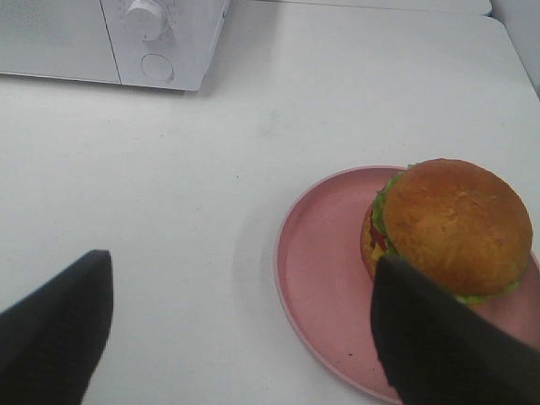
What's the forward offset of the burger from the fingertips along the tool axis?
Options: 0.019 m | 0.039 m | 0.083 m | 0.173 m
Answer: 0.173 m
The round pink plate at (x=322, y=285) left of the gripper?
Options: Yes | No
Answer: No
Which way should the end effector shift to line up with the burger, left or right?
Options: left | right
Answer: right
